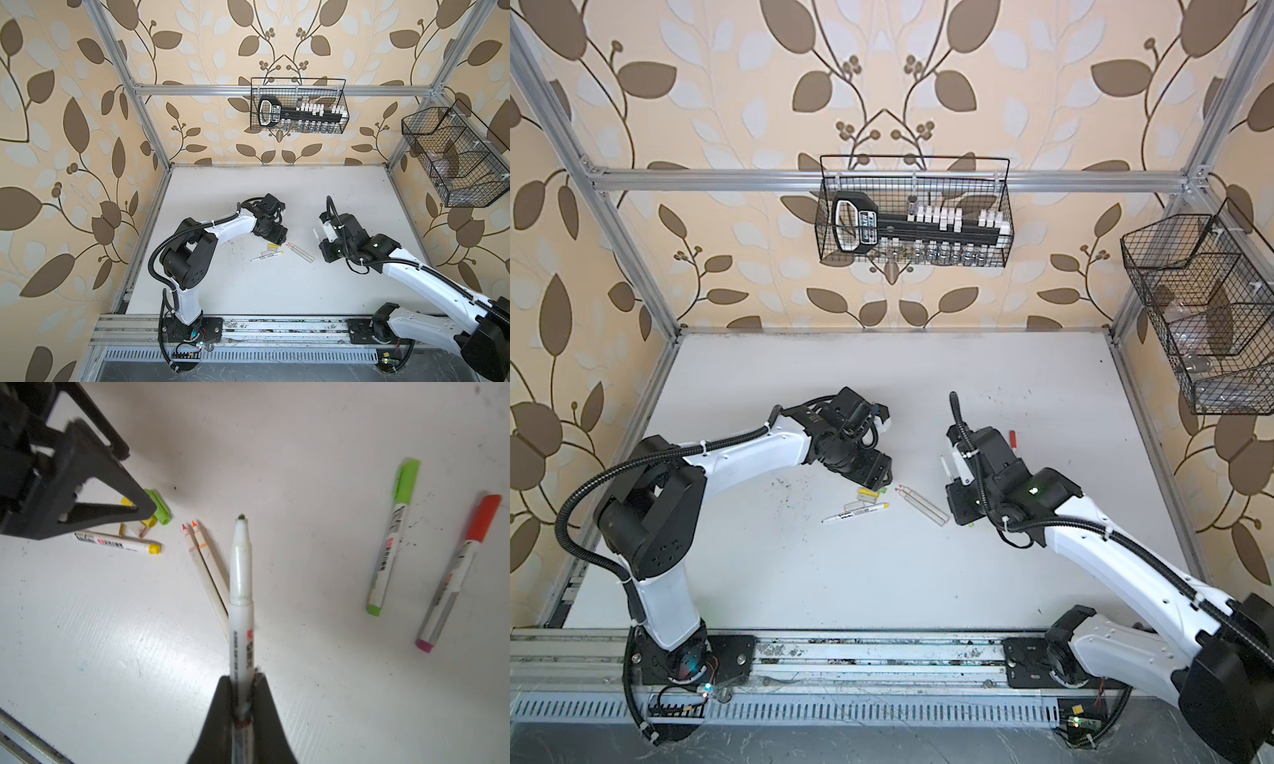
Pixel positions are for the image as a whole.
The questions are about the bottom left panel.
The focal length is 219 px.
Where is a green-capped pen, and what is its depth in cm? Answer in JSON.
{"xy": [390, 538], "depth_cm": 20.0}
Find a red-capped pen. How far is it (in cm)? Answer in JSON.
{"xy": [458, 572], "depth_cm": 18.9}
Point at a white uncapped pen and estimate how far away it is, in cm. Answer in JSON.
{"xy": [240, 582], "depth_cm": 7.8}
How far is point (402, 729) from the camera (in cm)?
18.9
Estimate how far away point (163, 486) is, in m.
0.244
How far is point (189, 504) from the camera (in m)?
0.238
